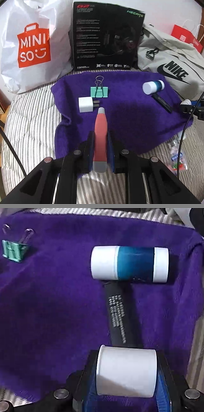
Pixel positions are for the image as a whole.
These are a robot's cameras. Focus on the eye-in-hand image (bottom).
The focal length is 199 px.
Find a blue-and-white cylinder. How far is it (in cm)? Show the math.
Location: (130, 264)
Endpoints: (90, 263), (169, 266)
Span in pixels = sqrt((169 - 90)**2 + (266 - 263)**2) = 79 px
Physical span ~ 7.7 cm
Depth = focal length * physical span / span in pixels = 199 * 7.7 / 79 = 19.4 cm
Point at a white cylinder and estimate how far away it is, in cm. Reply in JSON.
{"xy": [126, 374], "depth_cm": 10.1}
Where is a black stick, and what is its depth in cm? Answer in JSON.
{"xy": [121, 317], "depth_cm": 18.1}
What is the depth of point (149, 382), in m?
0.100
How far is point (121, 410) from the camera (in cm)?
14.7
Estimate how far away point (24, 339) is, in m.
0.189
